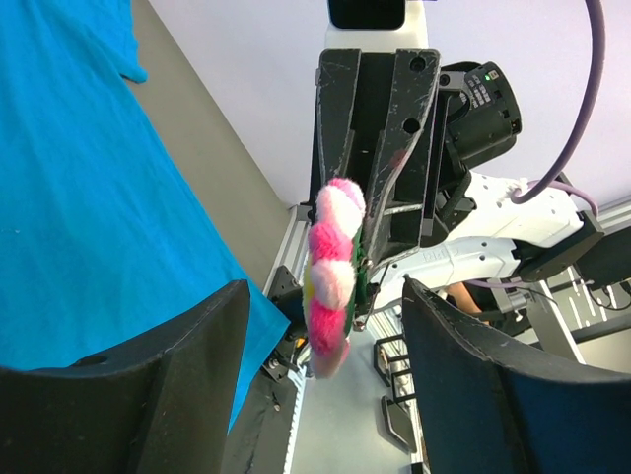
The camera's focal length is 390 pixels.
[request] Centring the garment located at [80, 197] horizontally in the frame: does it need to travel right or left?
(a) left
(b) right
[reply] b
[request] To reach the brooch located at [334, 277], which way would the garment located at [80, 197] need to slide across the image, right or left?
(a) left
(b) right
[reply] b
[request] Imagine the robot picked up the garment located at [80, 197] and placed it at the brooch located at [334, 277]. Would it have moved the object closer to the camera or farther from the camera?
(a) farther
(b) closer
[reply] b
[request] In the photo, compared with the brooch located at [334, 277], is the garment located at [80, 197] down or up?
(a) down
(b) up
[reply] b
